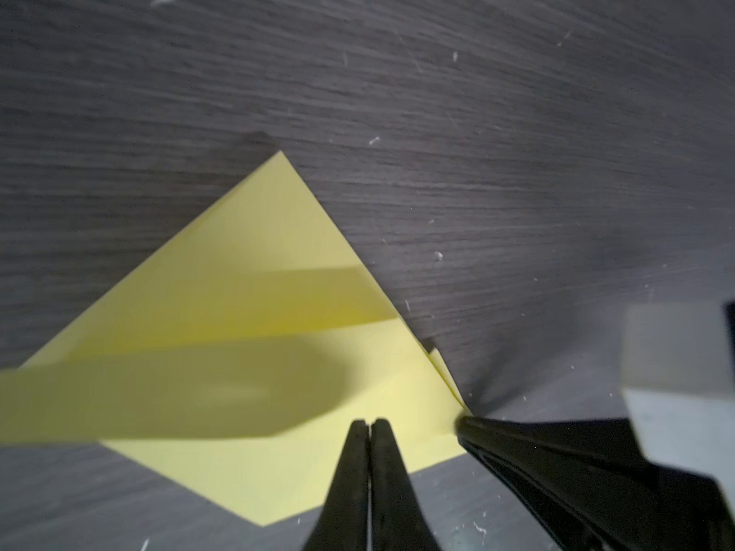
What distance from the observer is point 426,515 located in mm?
189

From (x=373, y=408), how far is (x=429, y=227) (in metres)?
0.080

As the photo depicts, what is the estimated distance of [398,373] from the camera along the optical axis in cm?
14.2

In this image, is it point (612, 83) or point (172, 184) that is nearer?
point (172, 184)

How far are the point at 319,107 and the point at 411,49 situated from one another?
3.7 centimetres

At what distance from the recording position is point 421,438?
16.3 cm

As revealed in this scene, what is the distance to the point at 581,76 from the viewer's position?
0.136 m

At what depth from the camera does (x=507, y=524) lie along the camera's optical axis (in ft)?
0.776

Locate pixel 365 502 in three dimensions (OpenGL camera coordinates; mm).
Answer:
(0, -45, -66)

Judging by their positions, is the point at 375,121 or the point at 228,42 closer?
the point at 228,42

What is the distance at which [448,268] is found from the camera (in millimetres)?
137

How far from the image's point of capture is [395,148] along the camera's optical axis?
109mm

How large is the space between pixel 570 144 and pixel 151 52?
0.549ft

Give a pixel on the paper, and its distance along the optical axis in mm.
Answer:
(250,267), 100 mm

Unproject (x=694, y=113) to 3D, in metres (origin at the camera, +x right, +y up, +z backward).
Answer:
(0.197, 0.092, -0.183)

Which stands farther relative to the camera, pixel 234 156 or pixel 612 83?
pixel 612 83

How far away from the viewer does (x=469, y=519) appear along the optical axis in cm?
21.2

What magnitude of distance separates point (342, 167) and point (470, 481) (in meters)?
0.196
